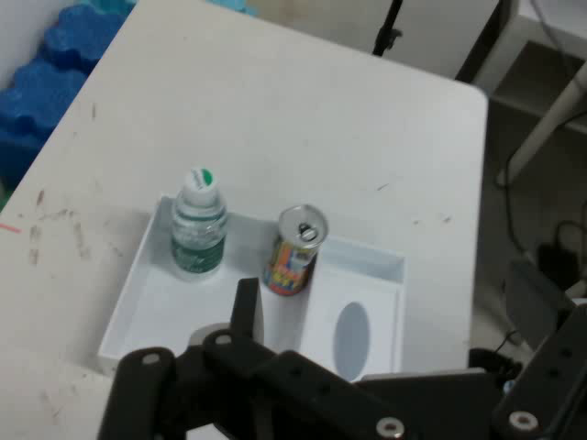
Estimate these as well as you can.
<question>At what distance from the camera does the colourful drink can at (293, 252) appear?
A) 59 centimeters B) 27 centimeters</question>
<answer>A</answer>
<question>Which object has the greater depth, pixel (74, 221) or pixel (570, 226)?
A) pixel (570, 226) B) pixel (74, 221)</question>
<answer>A</answer>
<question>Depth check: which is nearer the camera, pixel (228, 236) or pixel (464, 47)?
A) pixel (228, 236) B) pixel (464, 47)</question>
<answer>A</answer>
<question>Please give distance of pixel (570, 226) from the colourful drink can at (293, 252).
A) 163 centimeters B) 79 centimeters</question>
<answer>A</answer>
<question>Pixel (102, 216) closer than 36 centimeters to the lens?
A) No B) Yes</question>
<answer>A</answer>
